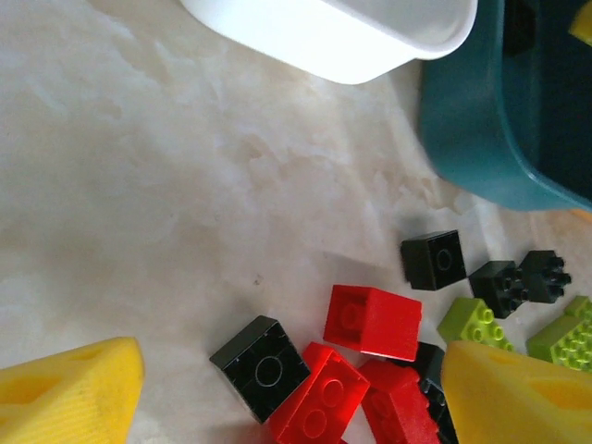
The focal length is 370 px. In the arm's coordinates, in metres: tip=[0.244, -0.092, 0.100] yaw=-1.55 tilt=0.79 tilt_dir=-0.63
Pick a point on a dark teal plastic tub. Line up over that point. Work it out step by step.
Dark teal plastic tub: pixel (509, 161)
Spot straight below the gripper: (194, 322)
Gap right in the image ~ 0.152 m
Gap up in the image ~ 0.084 m
Image right, in the arm's axes = (cos(yaw), sin(yaw)) = (cos(-1.55), sin(-1.55)) = (0.021, -1.000)
Image up, in the arm's axes = (-sin(yaw), cos(yaw)) = (1.000, 0.021)
Move = gap right * image right + gap up * image up = 0.152 * (0.021, -1.000) + 0.084 * (1.000, 0.021) = (0.087, -0.150) m
Goal = tip + move = (0.244, -0.092) + (0.087, -0.150) = (0.331, -0.242) m
Distance to move = sqrt(0.087**2 + (-0.150)**2) = 0.173 m
Already lined up (within 0.02 m)? 0.173 >= 0.02, so no
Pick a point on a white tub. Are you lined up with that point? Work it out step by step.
White tub: pixel (342, 41)
Spot straight below the gripper: (194, 322)
Gap right in the image ~ 0.048 m
Gap up in the image ~ 0.128 m
Image right, in the arm's axes = (cos(yaw), sin(yaw)) = (cos(-1.55), sin(-1.55)) = (0.021, -1.000)
Image up, in the arm's axes = (-sin(yaw), cos(yaw)) = (1.000, 0.021)
Move = gap right * image right + gap up * image up = 0.048 * (0.021, -1.000) + 0.128 * (1.000, 0.021) = (0.129, -0.045) m
Goal = tip + move = (0.244, -0.092) + (0.129, -0.045) = (0.373, -0.137) m
Distance to move = sqrt(0.129**2 + (-0.045)**2) = 0.137 m
Lined up (within 0.02 m)? 0.137 >= 0.02, so no
